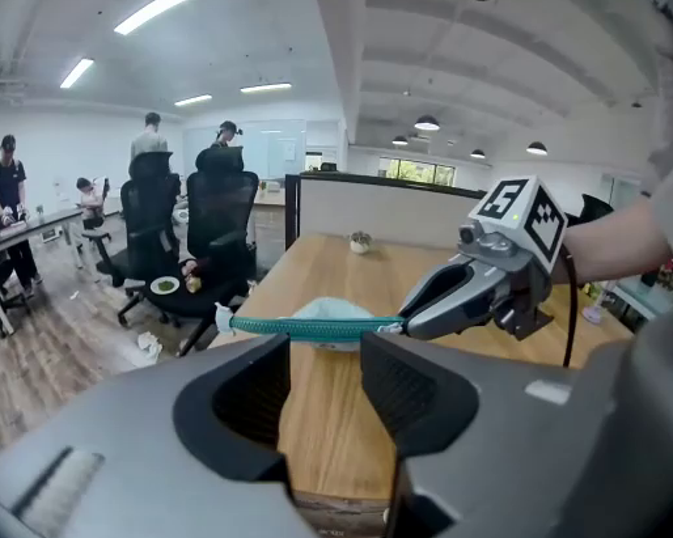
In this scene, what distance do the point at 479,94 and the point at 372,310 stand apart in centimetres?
618.5

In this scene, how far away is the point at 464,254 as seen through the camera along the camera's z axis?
206 mm

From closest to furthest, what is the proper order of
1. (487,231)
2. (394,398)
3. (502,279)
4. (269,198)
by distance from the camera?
1. (394,398)
2. (502,279)
3. (487,231)
4. (269,198)

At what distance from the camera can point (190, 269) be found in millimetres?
968

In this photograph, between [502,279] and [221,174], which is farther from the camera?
[221,174]

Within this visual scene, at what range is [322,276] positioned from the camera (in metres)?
0.539

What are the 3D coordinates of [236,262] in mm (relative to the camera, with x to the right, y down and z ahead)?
(-598, -28, 1101)

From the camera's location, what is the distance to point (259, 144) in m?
4.587

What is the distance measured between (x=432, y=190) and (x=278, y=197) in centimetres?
145.3

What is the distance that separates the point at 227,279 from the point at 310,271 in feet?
2.360

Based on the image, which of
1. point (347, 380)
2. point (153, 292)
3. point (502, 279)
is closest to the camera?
point (502, 279)

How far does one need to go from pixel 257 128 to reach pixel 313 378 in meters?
6.132

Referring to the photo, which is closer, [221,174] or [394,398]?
[394,398]

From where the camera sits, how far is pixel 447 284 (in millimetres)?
214

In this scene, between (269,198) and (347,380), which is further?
(269,198)

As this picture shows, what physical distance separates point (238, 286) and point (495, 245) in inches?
45.44

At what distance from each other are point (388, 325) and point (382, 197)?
70.3 cm

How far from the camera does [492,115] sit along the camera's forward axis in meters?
3.795

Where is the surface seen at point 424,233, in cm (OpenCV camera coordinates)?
(39.2, -14.9, 82.4)

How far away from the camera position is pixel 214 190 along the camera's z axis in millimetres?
1058

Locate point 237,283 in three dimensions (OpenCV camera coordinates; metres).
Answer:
(-0.556, 0.092, 1.047)

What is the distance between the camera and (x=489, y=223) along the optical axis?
168 millimetres

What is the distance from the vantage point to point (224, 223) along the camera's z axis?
1.102 m
